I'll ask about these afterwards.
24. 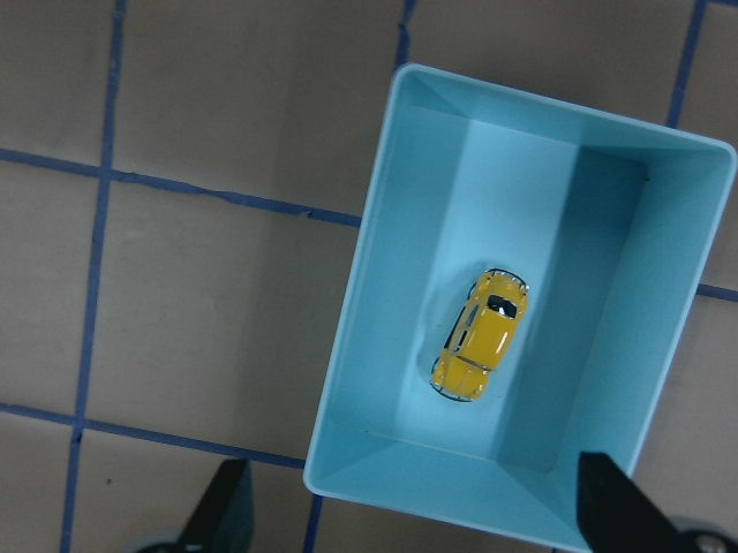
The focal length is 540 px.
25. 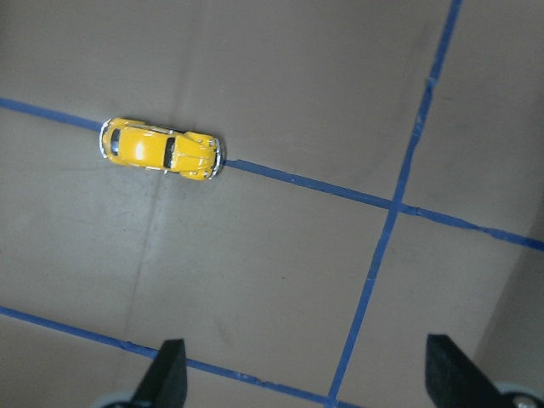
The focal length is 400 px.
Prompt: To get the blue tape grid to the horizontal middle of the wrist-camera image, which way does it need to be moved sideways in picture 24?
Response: right

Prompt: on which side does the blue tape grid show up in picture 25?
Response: right

